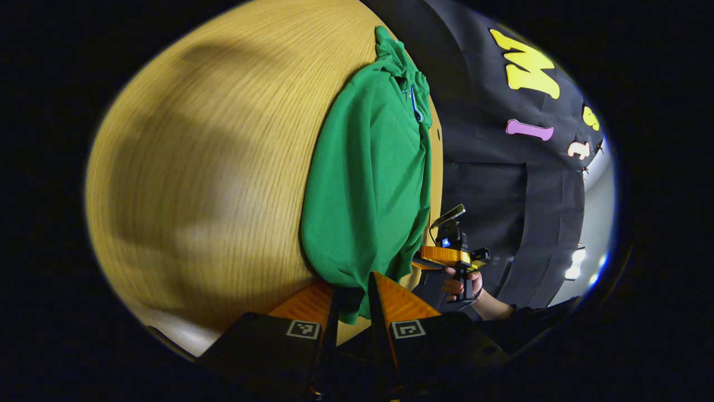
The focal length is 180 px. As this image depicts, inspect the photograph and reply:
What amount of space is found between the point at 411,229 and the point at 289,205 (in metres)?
0.202

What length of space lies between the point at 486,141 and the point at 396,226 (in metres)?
0.885

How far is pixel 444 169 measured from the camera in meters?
1.034

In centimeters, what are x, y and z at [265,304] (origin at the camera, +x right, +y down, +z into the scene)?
(-5.5, 6.9, 8.1)

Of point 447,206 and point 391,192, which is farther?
point 447,206

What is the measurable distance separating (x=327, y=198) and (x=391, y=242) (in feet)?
0.396

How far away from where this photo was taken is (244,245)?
74 millimetres

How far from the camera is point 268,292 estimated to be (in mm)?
84

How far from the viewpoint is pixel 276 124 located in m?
0.081

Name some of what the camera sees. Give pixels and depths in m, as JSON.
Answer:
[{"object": "tabletop", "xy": [211, 167], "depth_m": 0.057}]

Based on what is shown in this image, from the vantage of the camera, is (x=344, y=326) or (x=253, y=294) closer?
(x=253, y=294)

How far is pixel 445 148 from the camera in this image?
2.930ft

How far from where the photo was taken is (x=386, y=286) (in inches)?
4.30

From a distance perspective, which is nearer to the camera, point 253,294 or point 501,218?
point 253,294

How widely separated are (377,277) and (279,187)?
3.89 inches

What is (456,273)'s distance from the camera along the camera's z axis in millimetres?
359

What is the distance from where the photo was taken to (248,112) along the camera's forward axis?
6.5 cm

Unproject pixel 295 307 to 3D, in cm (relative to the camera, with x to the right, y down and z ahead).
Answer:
(-3.4, 6.5, 7.9)
